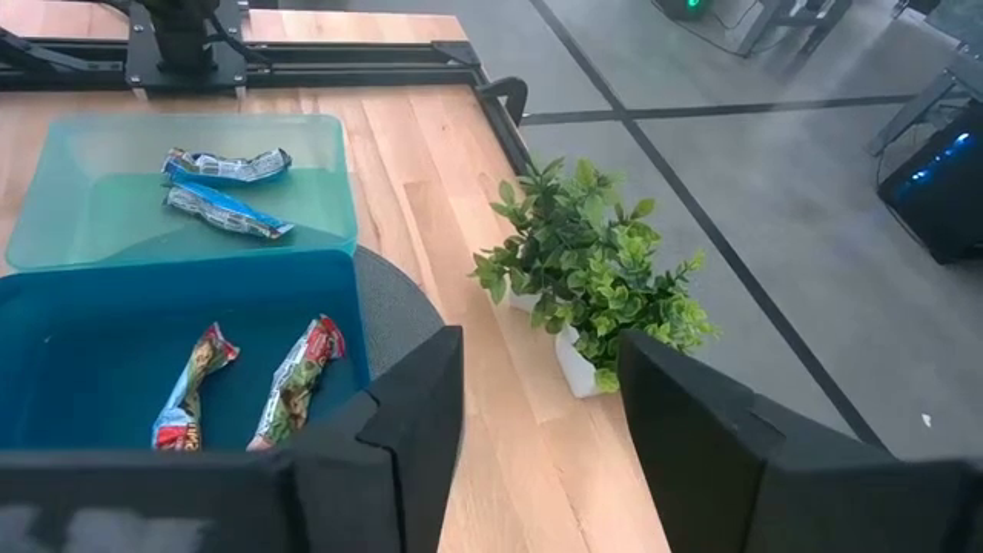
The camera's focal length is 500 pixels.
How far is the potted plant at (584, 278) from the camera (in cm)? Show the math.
True span ≈ 13.8 cm
Opposite edges: (531, 325), (649, 222)
Apparent span = √((649 - 531)² + (325 - 222)²) = 157 px
Depth = focal length × true span / apparent span = 500 × 13.8 / 157 = 43.9 cm
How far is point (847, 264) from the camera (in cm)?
206.7
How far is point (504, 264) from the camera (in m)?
0.441
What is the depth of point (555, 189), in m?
0.449
